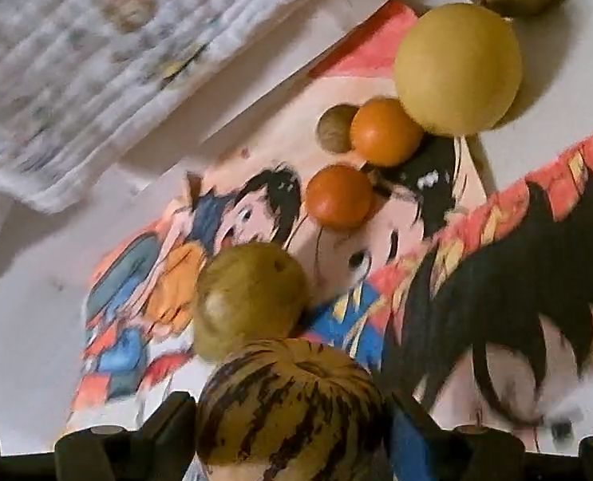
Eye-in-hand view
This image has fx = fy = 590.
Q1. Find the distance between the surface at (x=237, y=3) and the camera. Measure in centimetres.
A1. 30.4 cm

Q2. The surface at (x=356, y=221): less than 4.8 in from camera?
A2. nope

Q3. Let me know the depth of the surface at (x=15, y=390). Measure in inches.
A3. 29.5 in

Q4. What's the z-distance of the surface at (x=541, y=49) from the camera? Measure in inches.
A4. 10.1 in

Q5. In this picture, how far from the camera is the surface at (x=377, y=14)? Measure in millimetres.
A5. 335 mm

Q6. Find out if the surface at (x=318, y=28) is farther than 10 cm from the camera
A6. yep

